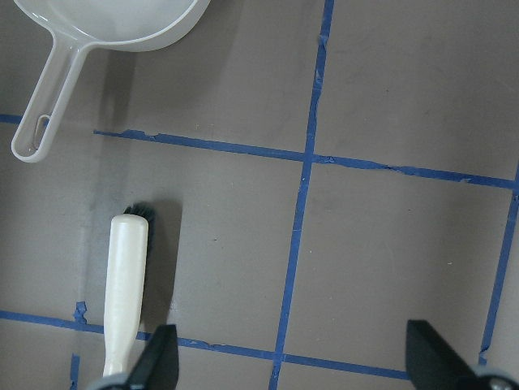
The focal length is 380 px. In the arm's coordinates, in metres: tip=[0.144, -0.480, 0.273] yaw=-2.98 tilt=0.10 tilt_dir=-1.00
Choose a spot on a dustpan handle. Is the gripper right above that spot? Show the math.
Dustpan handle: pixel (35, 134)
Where the gripper would land: (282, 239)
Offset right in the image ≈ -0.236 m
Offset up in the image ≈ 0.118 m
Image right, in the arm's axes = (cos(yaw), sin(yaw)) = (cos(-2.98), sin(-2.98)) = (-0.987, -0.161)
Image up, in the arm's axes = (-sin(yaw), cos(yaw)) = (0.161, -0.987)
Move = offset right * image right + offset up * image up = -0.236 * (-0.987, -0.161) + 0.118 * (0.161, -0.987) = (0.252, -0.078) m
Goal = tip + move = (0.144, -0.480) + (0.252, -0.078) = (0.396, -0.558) m
Length of the move = sqrt(0.252^2 + (-0.078)^2) = 0.264 m
Lined up (within 0.02 m)? 0.264 >= 0.02, so no
